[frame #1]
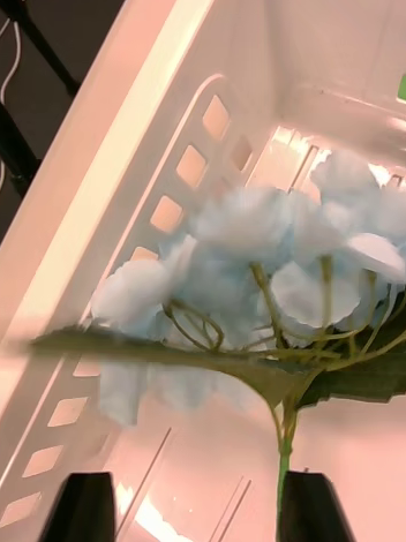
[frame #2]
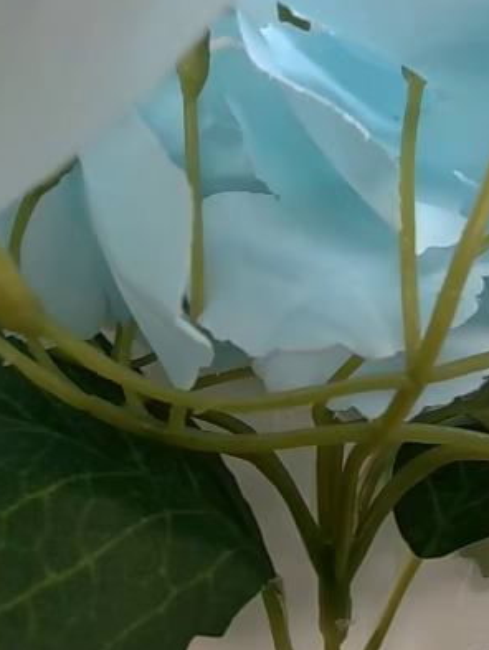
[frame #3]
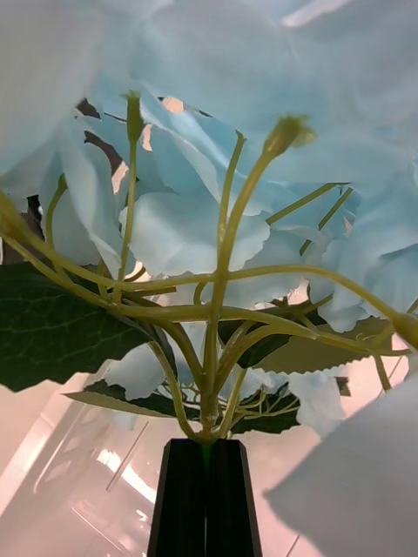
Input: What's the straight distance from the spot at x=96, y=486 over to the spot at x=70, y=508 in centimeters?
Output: about 3 centimeters
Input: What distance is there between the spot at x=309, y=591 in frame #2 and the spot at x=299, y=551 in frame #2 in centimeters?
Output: about 1 centimeter
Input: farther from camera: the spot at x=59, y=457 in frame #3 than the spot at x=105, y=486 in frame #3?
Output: no
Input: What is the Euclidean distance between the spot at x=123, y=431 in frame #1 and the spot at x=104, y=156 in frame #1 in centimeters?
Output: about 16 centimeters
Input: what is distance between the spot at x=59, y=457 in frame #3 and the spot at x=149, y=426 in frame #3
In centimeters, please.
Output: about 8 centimeters
